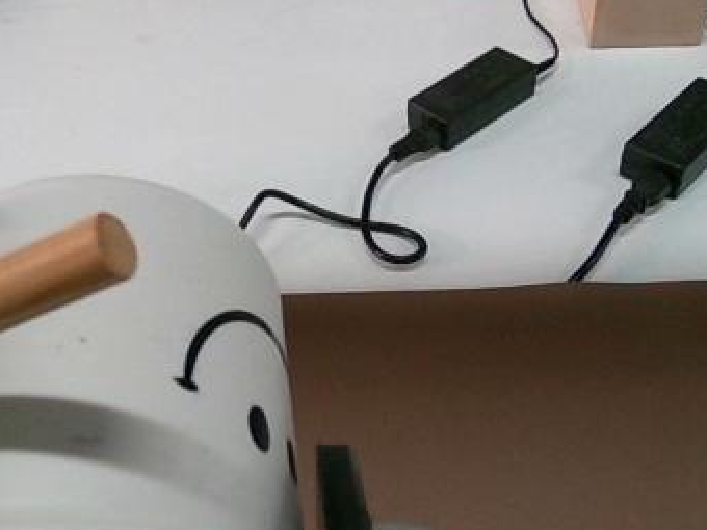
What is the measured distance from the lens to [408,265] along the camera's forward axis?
560mm

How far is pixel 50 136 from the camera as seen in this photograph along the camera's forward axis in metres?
0.677

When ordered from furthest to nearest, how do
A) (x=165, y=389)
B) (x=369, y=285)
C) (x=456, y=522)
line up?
(x=369, y=285)
(x=456, y=522)
(x=165, y=389)

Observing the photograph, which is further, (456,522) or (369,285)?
(369,285)

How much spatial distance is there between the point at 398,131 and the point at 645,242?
8.13 inches

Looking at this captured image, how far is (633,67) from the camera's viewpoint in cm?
70.3

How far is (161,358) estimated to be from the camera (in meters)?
0.138

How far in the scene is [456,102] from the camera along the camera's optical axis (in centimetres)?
63.5

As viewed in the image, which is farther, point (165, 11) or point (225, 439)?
point (165, 11)

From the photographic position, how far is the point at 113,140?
668 mm

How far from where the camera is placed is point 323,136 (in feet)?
2.160

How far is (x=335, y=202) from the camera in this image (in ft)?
1.978

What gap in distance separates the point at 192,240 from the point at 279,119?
1.724ft

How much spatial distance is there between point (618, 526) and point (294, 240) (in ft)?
0.901

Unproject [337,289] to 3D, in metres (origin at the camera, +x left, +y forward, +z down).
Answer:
(0.012, 0.546, 0.016)

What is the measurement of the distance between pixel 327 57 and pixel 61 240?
66.7cm

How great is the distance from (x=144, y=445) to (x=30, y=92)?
68.5cm

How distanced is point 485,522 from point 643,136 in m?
0.314

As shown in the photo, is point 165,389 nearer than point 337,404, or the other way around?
point 165,389

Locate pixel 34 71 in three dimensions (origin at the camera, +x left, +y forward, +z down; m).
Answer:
(0.314, 0.750, -0.189)

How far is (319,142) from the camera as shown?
652 mm

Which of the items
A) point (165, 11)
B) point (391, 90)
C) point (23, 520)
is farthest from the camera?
point (165, 11)

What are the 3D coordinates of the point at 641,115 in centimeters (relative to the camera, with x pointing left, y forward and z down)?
(-22.8, 65.8, -12.1)
